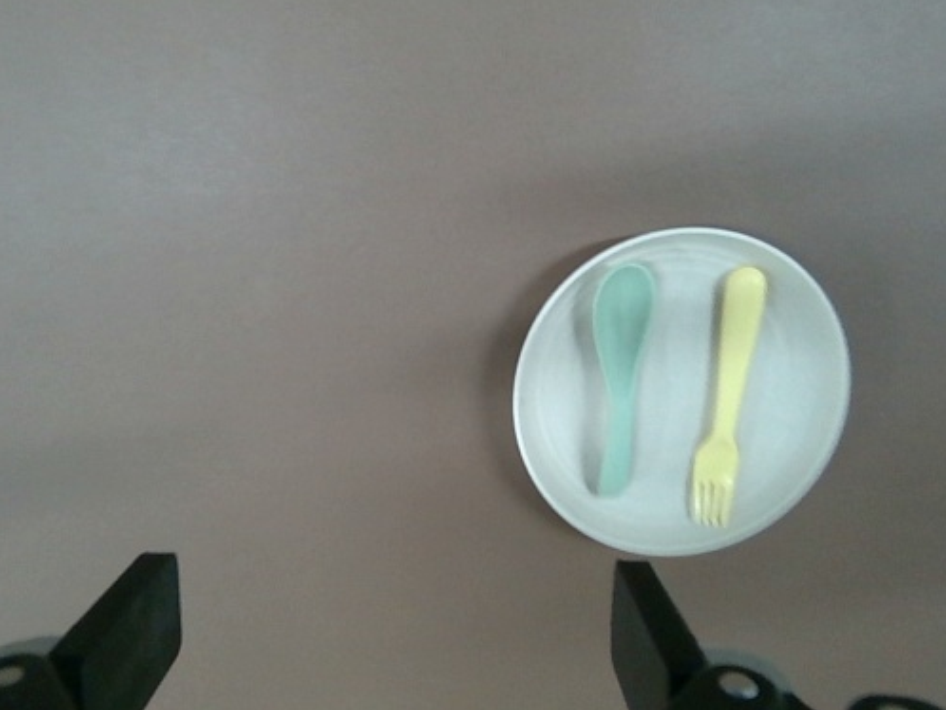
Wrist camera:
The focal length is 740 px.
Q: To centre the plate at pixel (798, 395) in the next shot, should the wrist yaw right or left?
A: right
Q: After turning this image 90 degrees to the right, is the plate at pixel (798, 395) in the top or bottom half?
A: bottom
